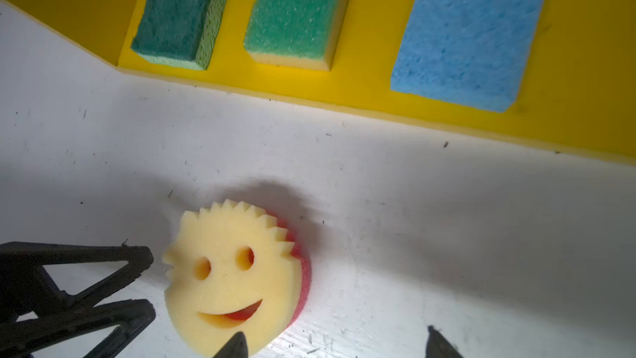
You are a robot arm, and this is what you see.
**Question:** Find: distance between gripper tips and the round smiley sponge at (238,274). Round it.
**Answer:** About 10 cm.

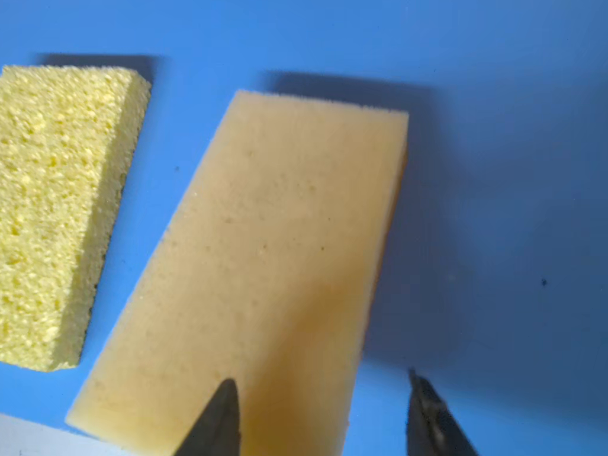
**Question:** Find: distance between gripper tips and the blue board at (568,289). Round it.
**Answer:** About 9 cm.

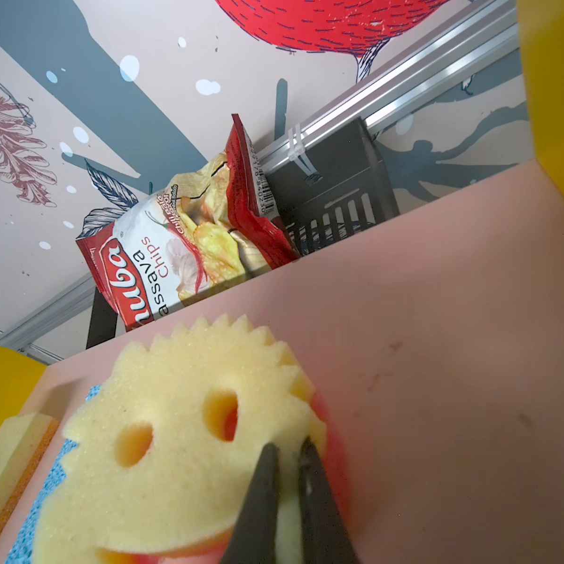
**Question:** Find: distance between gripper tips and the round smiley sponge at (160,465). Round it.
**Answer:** About 4 cm.

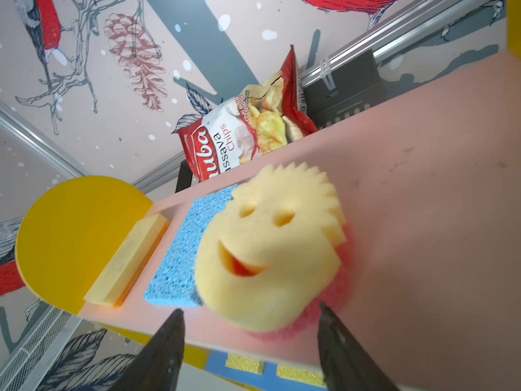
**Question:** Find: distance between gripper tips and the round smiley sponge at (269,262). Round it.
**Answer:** About 3 cm.

